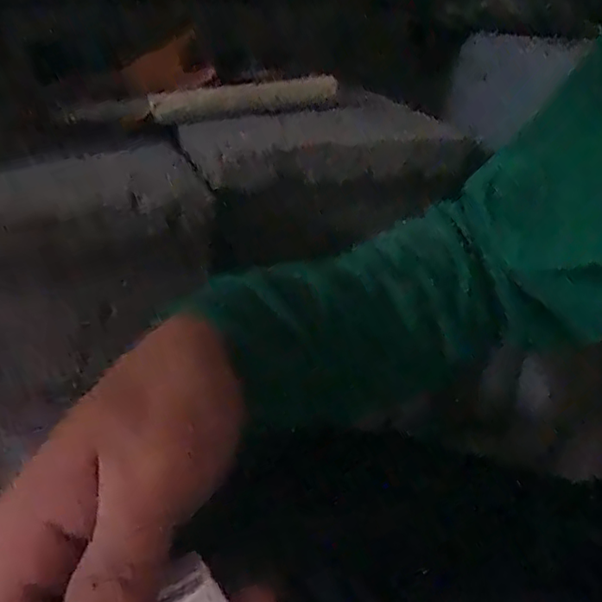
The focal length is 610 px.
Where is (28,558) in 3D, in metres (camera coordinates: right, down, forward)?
(-0.075, 0.071, 0.172)

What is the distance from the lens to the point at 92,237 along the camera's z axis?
0.35 metres

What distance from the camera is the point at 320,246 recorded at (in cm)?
44.2

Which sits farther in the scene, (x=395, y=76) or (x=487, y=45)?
(x=395, y=76)

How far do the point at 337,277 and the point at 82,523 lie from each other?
17.5 cm

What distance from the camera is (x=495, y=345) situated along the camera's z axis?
1.148 feet

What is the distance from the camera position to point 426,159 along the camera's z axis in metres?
0.44

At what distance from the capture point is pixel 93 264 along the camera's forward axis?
36.3 centimetres

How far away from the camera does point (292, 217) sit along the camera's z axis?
1.349ft

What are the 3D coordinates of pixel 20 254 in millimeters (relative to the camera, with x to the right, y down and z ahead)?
(-157, -26, 345)

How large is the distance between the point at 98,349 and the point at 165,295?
58 mm

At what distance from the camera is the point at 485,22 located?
60.7cm

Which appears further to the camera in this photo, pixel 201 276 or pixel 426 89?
pixel 426 89

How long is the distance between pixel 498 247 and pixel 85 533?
0.863ft

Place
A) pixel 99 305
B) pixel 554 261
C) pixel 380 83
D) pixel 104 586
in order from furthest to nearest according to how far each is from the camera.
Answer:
pixel 380 83, pixel 99 305, pixel 554 261, pixel 104 586

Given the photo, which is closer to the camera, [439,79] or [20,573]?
[20,573]

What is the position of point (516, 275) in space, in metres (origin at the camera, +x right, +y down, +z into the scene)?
(0.121, -0.015, 0.340)

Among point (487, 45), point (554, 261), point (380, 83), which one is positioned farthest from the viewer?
point (380, 83)

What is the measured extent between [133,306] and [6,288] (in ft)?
0.24

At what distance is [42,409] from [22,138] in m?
0.18

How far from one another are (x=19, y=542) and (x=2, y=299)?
0.743ft

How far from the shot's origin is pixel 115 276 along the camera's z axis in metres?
0.37

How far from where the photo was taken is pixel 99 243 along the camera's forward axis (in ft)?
1.16
